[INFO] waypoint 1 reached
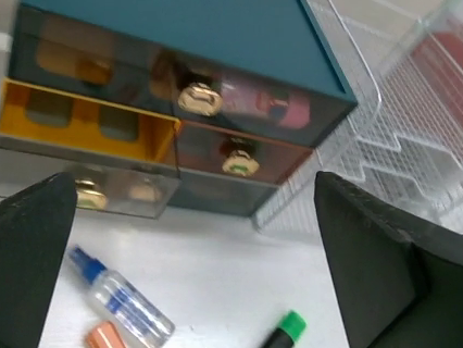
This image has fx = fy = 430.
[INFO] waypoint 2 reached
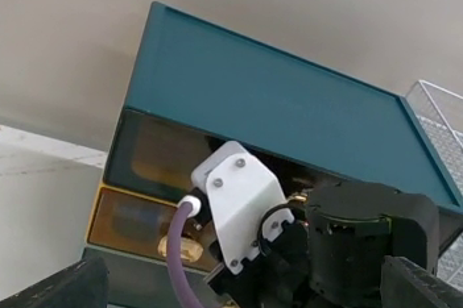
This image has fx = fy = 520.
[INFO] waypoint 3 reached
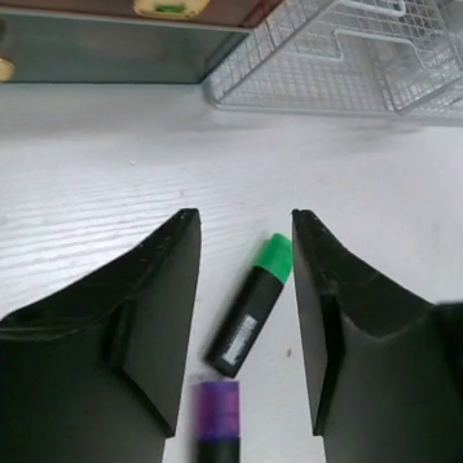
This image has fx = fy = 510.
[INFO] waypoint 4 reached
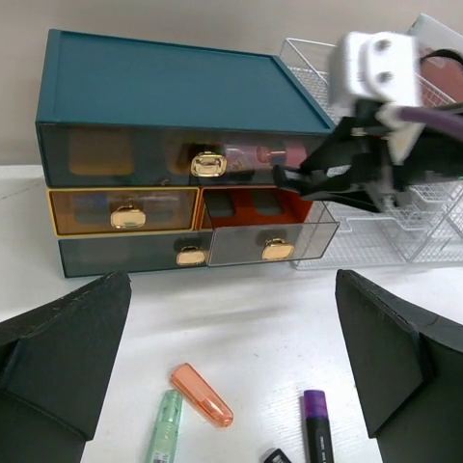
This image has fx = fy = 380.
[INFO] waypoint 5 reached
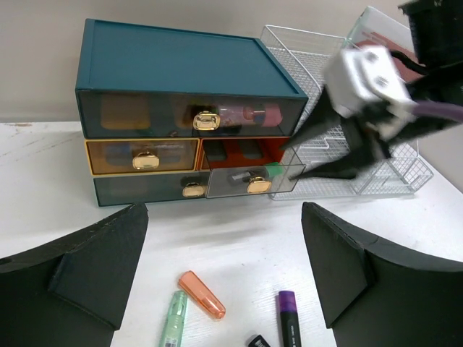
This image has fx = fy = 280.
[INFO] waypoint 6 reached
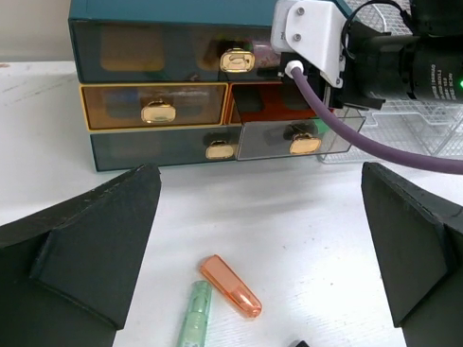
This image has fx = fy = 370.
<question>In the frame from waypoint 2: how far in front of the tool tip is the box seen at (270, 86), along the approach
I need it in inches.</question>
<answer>13.2in.</answer>
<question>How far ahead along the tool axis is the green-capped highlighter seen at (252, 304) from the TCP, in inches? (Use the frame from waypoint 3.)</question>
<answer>2.3in.</answer>
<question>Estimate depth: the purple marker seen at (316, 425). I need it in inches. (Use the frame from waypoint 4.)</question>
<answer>16.3in.</answer>
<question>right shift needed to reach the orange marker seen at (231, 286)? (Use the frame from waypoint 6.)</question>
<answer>No.</answer>
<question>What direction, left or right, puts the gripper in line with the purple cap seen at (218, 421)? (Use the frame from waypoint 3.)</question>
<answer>Left.</answer>
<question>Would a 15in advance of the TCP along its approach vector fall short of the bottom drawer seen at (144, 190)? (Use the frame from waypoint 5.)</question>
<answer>No.</answer>
